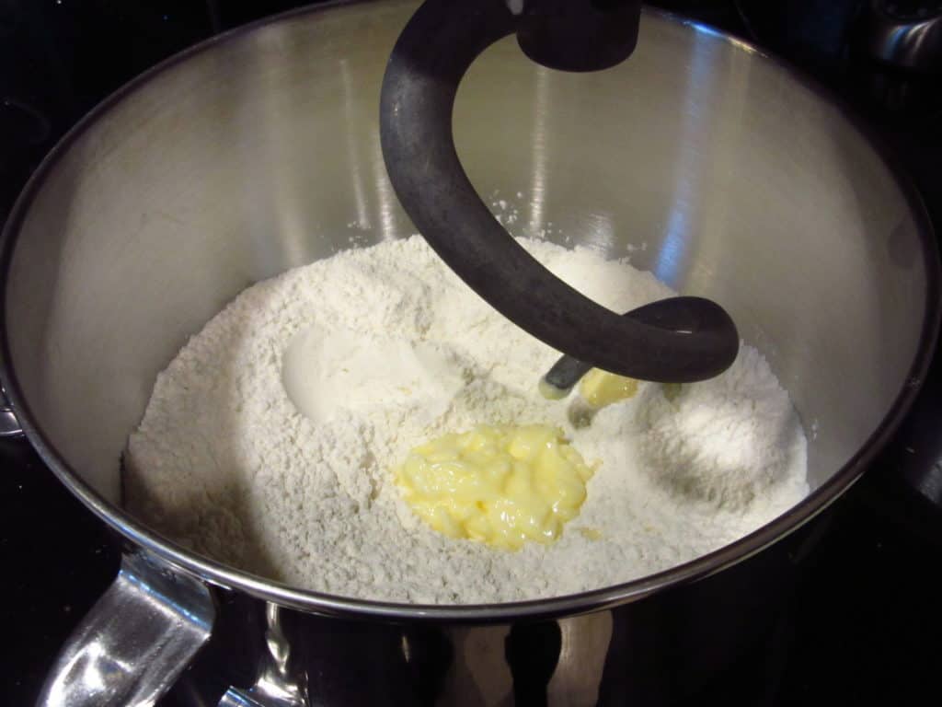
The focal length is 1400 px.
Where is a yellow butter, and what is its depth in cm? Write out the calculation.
Pixel: (496, 483)
Endpoints: (397, 483), (588, 480)
Apparent span = sqrt((588 - 397)^2 + (483 - 480)^2) = 191 px
Actual span: about 5.2 cm
Distance = focal length * actual span / apparent span = 1400 * 5.2 / 191 = 38.1 cm
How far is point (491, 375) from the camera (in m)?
0.418
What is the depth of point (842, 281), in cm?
38.7
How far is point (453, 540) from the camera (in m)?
0.373
